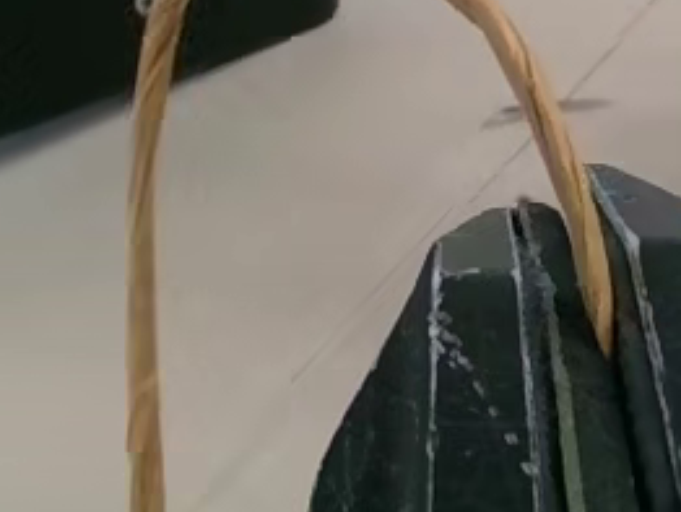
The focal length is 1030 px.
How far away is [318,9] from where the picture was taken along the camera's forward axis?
0.568m

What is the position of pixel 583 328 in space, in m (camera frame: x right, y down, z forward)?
(0.017, 0.005, 0.072)

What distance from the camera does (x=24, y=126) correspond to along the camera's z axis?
1.557ft

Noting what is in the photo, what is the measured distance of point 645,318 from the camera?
68 mm

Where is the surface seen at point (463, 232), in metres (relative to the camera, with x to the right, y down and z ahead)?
(0.010, -0.002, 0.080)

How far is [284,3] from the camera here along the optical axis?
1.793 ft

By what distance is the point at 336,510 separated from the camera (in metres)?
0.065

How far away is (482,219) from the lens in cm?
8.2

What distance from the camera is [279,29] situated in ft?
1.827

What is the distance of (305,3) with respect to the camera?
0.558 m

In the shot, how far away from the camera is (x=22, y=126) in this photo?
473mm

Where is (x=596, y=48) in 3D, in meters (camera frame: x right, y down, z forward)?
(0.132, -0.107, 0.509)
